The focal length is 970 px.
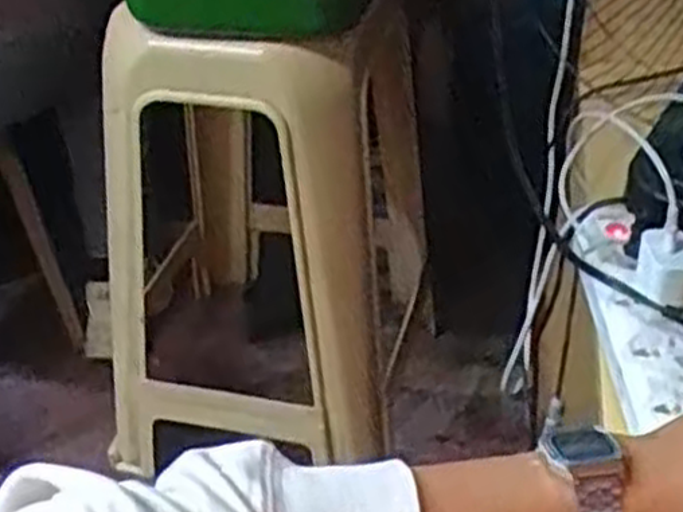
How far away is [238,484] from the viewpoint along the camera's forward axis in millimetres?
372

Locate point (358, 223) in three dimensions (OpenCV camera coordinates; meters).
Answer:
(0.018, -0.035, 1.056)

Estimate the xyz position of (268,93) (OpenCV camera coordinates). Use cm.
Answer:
(-7.2, -15.9, 94.6)

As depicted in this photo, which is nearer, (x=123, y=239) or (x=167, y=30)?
(x=167, y=30)

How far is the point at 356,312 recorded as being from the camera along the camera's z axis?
1.137 meters

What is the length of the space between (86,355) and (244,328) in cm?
31.2

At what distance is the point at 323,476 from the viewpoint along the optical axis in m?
0.404

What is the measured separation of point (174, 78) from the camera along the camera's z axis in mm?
935

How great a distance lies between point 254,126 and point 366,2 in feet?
1.053

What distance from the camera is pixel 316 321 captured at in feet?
3.568

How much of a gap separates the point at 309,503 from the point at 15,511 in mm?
113

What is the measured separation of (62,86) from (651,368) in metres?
0.724

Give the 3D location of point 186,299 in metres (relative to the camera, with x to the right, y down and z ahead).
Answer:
(-0.255, 0.071, 1.585)

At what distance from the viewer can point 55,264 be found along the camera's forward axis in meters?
1.301

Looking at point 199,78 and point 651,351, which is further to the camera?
point 199,78

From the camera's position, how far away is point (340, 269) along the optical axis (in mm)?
1090

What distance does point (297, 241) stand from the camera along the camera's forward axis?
39.78 inches

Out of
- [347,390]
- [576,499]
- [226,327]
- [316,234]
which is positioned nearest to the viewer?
[576,499]

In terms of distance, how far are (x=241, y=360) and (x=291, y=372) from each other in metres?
0.087

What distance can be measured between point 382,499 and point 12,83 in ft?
2.654

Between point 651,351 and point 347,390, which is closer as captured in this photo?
point 651,351

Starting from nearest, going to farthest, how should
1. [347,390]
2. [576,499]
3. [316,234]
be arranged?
[576,499] → [316,234] → [347,390]

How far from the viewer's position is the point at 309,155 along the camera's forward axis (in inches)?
39.04
